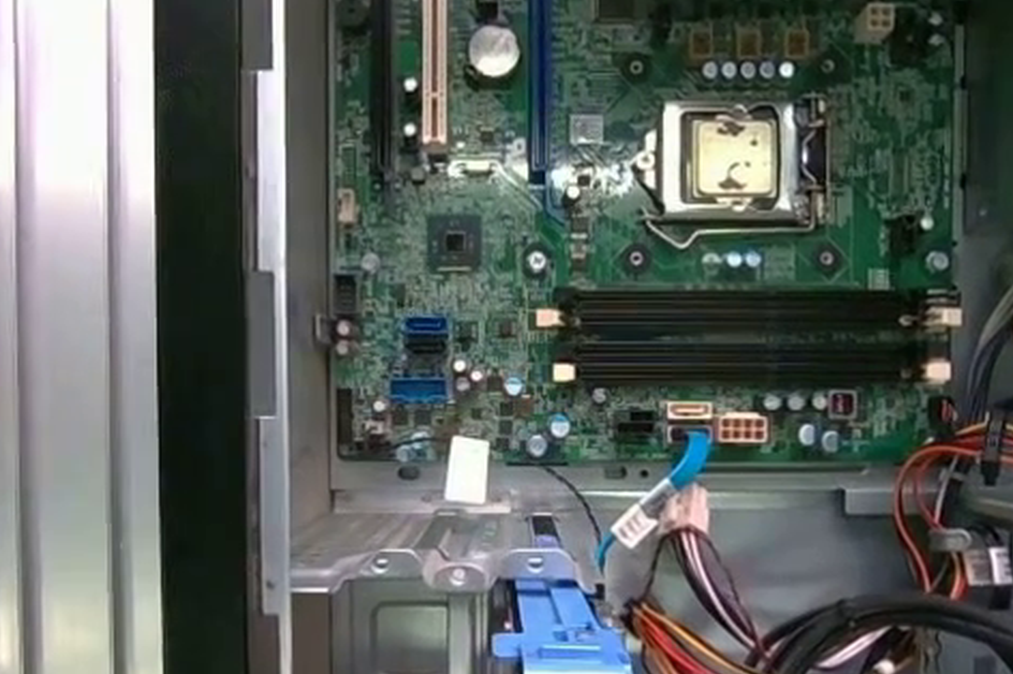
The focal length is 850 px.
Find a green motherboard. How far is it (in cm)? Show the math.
Pixel: (644, 164)
Edges: (336, 182), (954, 186)
Apparent size = √((954 − 336)² + (186 − 182)²) = 618 px
Actual size ≈ 24.5 cm
Distance from the camera = focal length × actual size / apparent size = 850 × 24.5 / 618 = 33.7 cm
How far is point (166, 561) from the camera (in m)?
0.184
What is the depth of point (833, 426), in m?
0.336
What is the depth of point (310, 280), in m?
0.312
